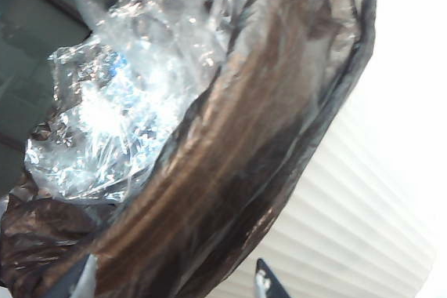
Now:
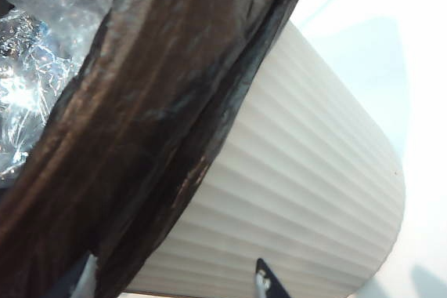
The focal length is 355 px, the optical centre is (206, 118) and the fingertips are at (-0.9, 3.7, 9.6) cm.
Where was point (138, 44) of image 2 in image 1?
[233, 116]
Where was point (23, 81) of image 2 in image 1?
[104, 105]
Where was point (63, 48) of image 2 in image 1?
[140, 80]
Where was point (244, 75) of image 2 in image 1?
[312, 138]
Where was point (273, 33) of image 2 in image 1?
[341, 100]
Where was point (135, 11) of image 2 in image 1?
[233, 89]
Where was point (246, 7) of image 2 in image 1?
[320, 79]
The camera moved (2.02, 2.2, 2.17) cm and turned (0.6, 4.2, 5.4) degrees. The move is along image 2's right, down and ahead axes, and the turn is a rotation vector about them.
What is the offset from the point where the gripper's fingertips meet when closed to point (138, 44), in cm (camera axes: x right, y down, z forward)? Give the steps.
Match in image 1: (233, 116)
Lens distortion: small
Corrected for the turn = (233, 116) rotated by (-0.6, -4.2, -5.4) degrees = (207, 118)
Shift in y = 118 - 44 = 74 px
Pixels from centre = 118 - 118 = 0 px
Depth = (focal length · move down - pixels from centre · move ahead) / shift = (355 · 2.2 - 0 · 2.17) / 74 = (781 - 0) / 74 = 781 / 74 = 10.6 cm
Right of the camera = (x - centre x) · depth / focal length = (138 - 206) · 10.6 / 355 = -2.0 cm
Down from the camera = (y - centre y) · depth / focal length = (44 - 118) · 10.6 / 355 = -2.2 cm
Offset = (right, down, depth) - fingertips = (-2.0, -2.2, 10.6) - (-0.9, 3.7, 9.6) = (-1.1, -5.9, 1.0) cm
Between the fingers? no
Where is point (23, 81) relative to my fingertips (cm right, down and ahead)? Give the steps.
Match in image 1: (104, 105)
Lens distortion: small
Corrected for the turn = (104, 105) rotated by (-0.6, -4.2, -5.4) degrees = (75, 120)
Shift in x = 75 - 23 = 52 px
Pixels from centre = 75 - 206 = -131 px
Depth = (focal length · move right - pixels from centre · move ahead) / shift = (355 · 2.02 - (-131) · 2.17) / 52 = (717.1 - (-284.27)) / 52 = 1001.37 / 52 = 19.3 cm
Right of the camera = (x - centre x) · depth / focal length = (23 - 206) · 19.3 / 355 = -9.9 cm
Down from the camera = (y - centre y) · depth / focal length = (81 - 118) · 19.3 / 355 = -2.0 cm
Offset = (right, down, depth) - fingertips = (-9.9, -2.0, 19.3) - (-0.9, 3.7, 9.6) = (-9.0, -5.7, 9.7) cm
Between the fingers? no
